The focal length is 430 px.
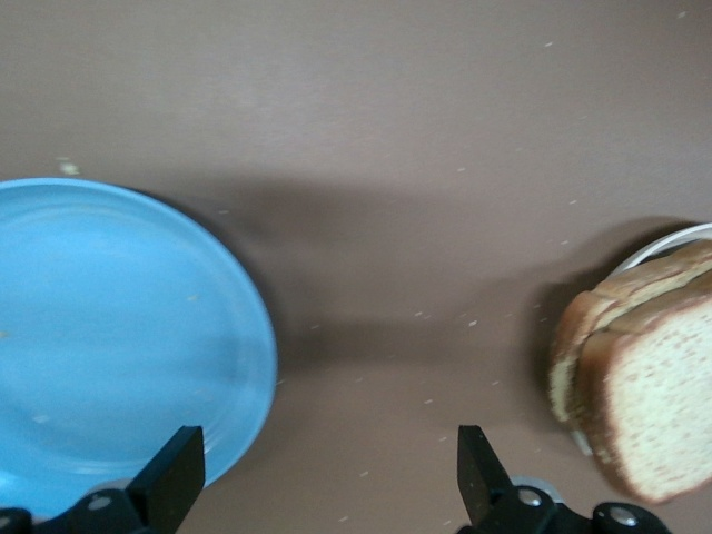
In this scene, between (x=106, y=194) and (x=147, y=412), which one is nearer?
(x=106, y=194)

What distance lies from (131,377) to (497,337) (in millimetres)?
234

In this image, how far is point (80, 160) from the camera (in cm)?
22.4

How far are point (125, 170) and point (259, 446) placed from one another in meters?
0.189

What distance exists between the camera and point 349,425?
29.4 centimetres

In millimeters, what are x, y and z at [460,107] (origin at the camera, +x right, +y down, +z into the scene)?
(58, -96, 249)

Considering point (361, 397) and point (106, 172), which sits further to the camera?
point (361, 397)

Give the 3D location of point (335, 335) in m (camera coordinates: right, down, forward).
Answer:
(-0.016, 0.040, 0.274)

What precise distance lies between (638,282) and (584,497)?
205 millimetres

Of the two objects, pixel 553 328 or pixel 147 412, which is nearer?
pixel 147 412

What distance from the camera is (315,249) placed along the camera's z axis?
0.257 m

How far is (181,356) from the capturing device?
0.831ft

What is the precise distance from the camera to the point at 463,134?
0.254 metres

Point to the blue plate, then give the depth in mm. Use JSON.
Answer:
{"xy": [112, 335], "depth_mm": 245}

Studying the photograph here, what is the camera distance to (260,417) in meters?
0.249

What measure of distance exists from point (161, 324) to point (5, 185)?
0.326 feet

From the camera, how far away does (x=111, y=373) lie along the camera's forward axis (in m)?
0.250

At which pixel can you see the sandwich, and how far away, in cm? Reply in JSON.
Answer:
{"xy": [645, 389], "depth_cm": 24.6}

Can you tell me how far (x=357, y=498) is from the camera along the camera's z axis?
31.2 centimetres
